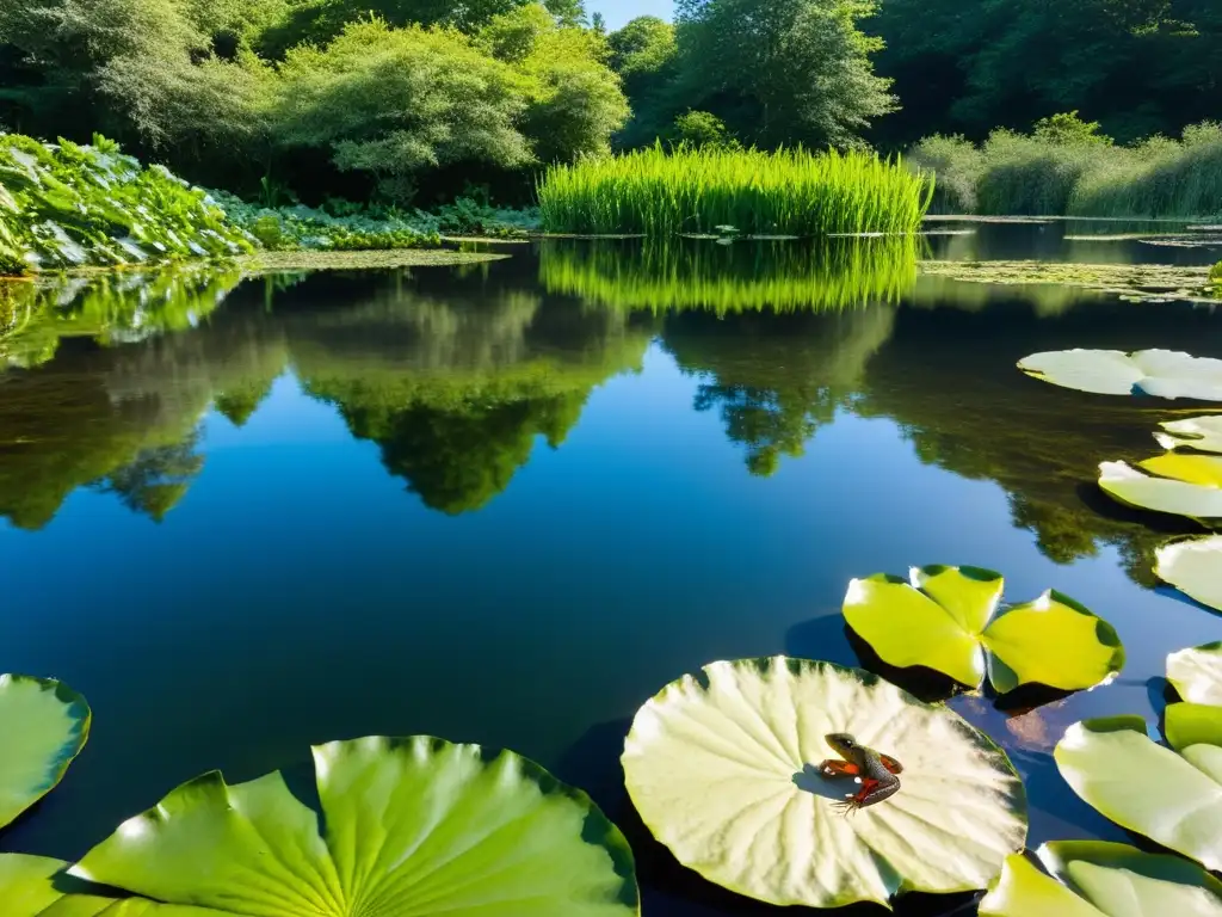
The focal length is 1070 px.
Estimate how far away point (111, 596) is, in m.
0.952
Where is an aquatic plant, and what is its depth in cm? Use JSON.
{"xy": [777, 785], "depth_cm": 71.4}
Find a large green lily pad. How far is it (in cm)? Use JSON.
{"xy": [979, 629], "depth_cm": 88.8}
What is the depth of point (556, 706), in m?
0.803
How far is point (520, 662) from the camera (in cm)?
85.6
